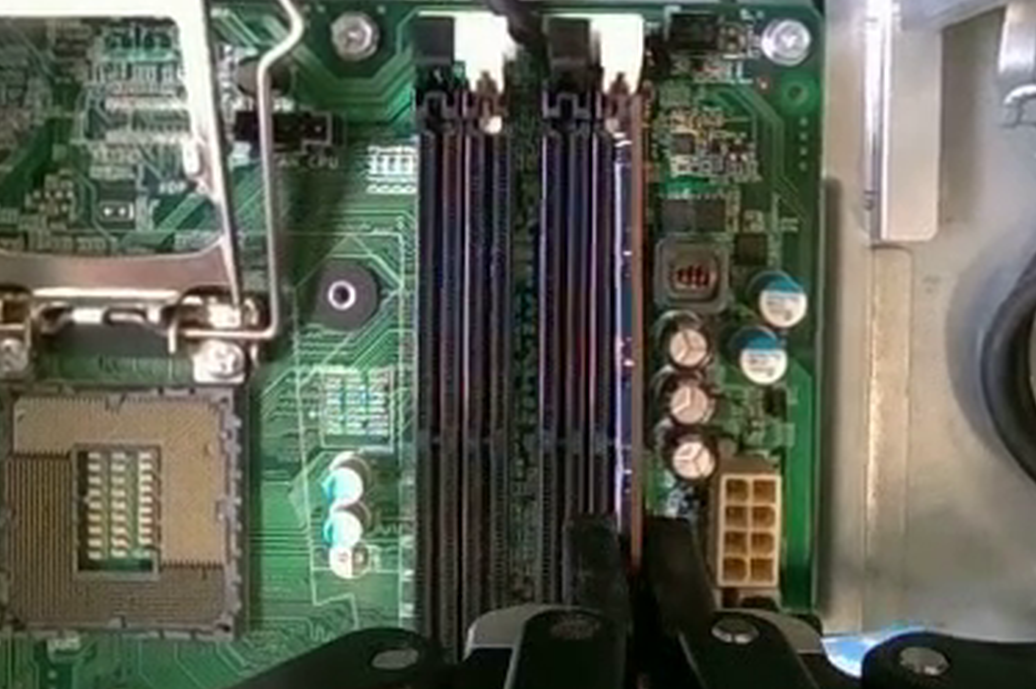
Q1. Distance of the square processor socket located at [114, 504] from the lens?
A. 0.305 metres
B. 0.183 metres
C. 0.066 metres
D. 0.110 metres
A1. B.

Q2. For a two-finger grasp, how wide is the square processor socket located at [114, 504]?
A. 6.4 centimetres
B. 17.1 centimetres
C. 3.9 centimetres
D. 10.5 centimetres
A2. C.

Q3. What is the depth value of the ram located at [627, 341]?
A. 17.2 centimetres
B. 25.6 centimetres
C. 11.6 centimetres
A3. A.

